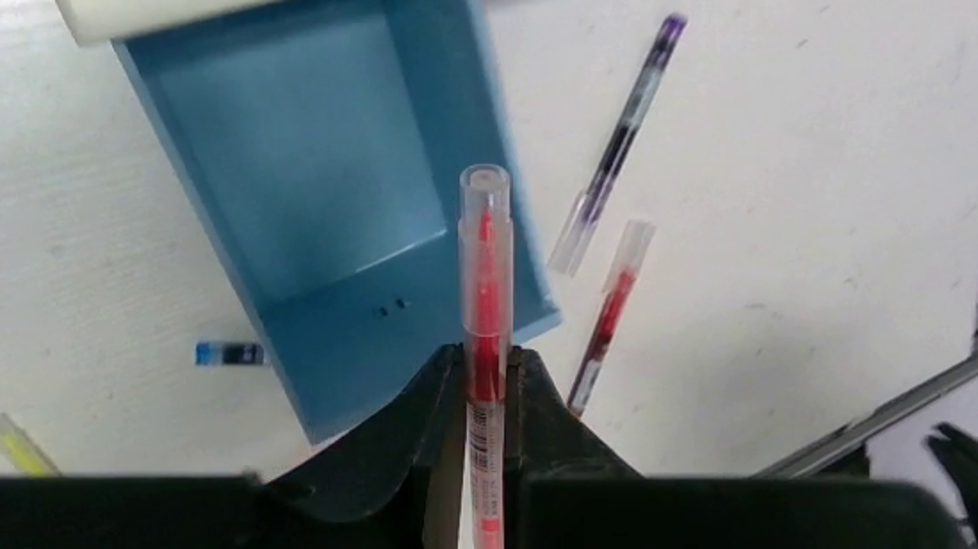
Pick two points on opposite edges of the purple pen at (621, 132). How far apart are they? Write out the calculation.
Actual span ≈ 14.2 cm
Endpoints: (560, 272), (673, 14)
Span in the image = sqrt((673 - 560)^2 + (272 - 14)^2) = 282 px
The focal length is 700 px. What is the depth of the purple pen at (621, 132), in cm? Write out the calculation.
Distance = focal length * actual span / span in the image = 700 * 14.2 / 282 = 35.2 cm
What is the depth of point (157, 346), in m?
0.300
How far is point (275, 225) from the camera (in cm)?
21.9
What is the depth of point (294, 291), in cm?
22.9
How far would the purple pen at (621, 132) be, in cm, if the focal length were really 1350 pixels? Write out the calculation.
Distance = focal length * actual span / span in the image = 1350 * 14.2 / 282 = 68.0 cm
